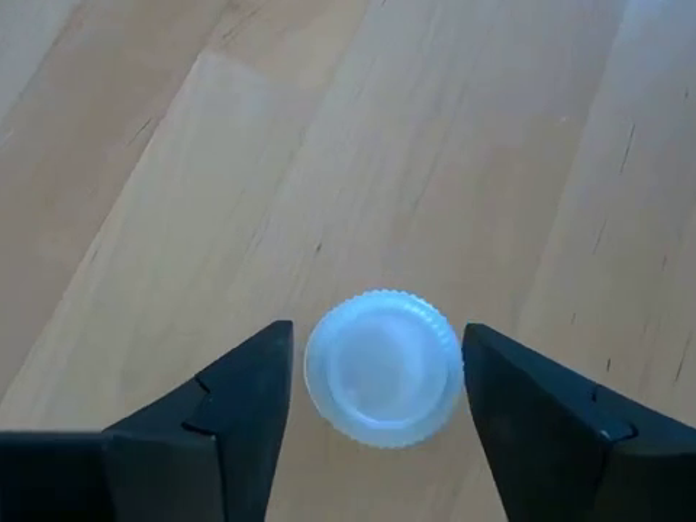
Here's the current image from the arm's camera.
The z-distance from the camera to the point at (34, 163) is 15.5 cm.
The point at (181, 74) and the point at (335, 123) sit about 5.8 cm from each other.
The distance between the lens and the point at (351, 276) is 15.8 cm.
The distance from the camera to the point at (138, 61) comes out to 16.7 cm.
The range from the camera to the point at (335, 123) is 16.9 cm.
